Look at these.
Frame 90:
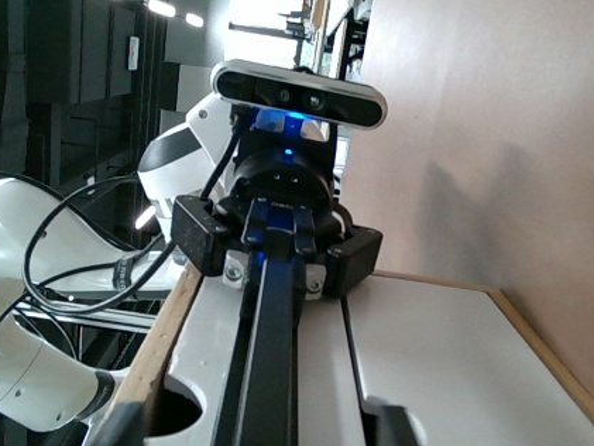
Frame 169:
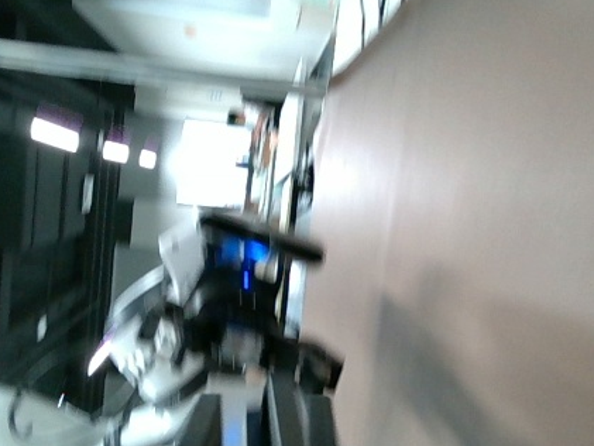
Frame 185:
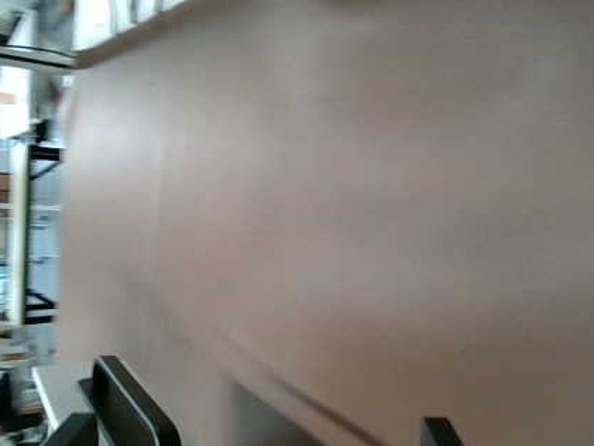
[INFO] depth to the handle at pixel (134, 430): 0.350 metres
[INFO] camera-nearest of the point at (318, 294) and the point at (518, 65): the point at (518, 65)
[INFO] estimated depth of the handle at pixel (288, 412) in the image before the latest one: 0.168 metres
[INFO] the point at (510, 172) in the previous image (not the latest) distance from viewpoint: 0.362 metres
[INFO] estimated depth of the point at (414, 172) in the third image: 0.350 metres
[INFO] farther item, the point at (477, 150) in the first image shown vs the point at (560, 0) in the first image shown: the point at (477, 150) in the first image shown
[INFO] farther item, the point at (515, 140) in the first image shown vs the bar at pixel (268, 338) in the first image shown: the point at (515, 140) in the first image shown
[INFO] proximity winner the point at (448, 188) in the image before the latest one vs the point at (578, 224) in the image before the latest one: the point at (578, 224) in the image before the latest one
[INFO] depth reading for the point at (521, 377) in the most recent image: 0.281 metres
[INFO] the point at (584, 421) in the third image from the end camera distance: 0.226 metres
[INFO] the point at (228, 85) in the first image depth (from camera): 0.375 metres
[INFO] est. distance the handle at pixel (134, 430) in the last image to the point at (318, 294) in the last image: 0.167 metres
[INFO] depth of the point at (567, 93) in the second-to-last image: 0.303 metres
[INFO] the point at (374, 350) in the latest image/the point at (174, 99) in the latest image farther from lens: the point at (174, 99) in the latest image
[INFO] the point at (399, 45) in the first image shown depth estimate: 0.851 metres
